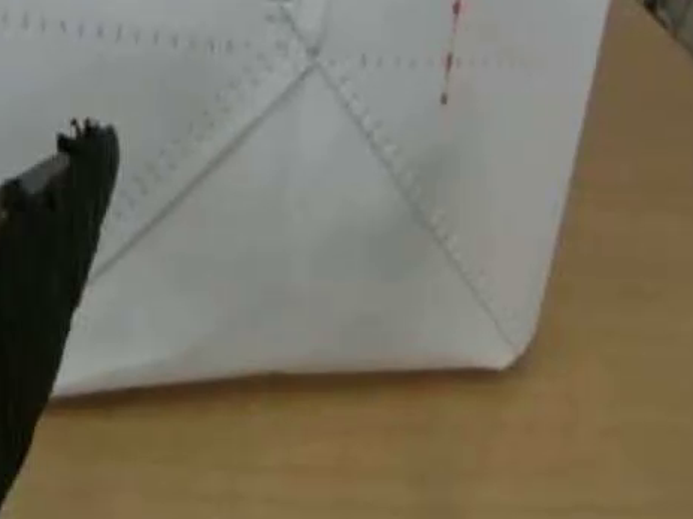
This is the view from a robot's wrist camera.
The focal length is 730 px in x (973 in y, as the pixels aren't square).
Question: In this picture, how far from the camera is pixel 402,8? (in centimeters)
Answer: 20.4 cm.

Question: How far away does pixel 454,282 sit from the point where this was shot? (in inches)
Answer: 9.7 in.

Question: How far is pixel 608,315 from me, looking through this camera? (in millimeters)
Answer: 323 mm.

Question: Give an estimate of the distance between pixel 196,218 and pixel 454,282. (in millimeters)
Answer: 88 mm.

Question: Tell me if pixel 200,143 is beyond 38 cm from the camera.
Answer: No.

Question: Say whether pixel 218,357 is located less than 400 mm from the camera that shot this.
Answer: Yes.

